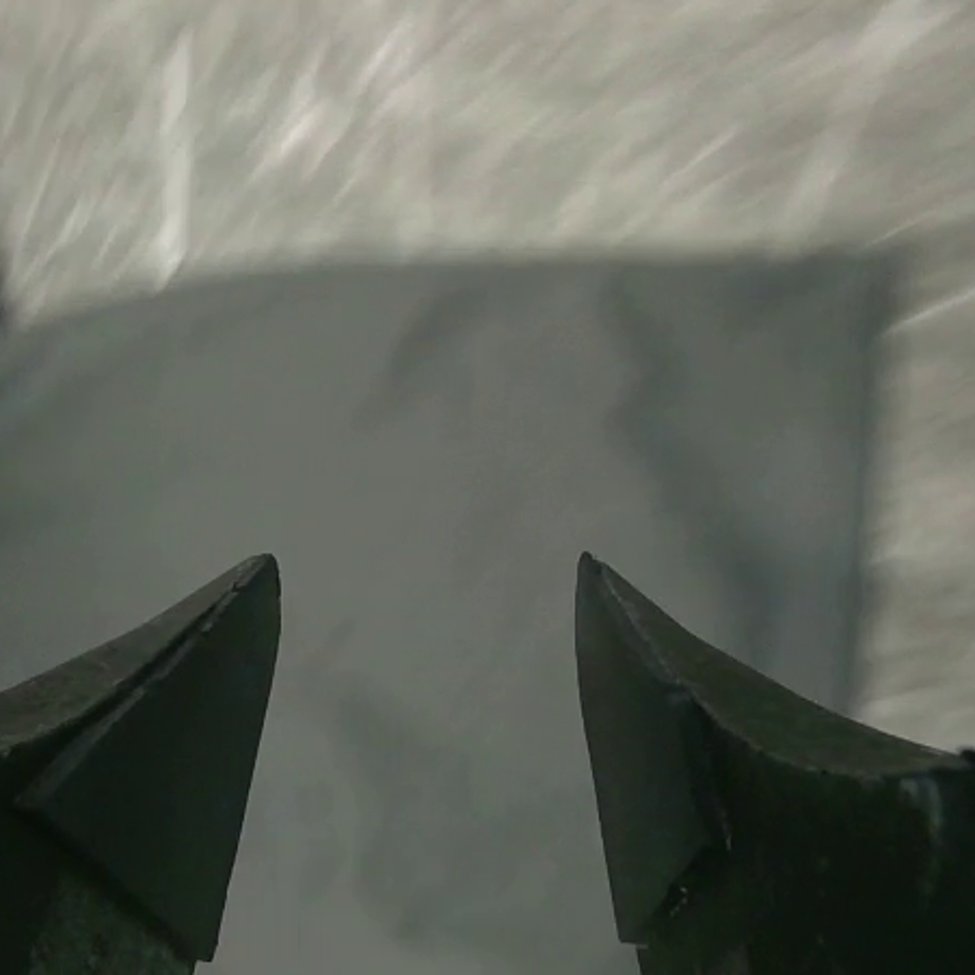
Q1. Find: distance between gripper tips and the shirt at column 394, row 411. Measure in cm. Roughly is fine.
A1. 19 centimetres.

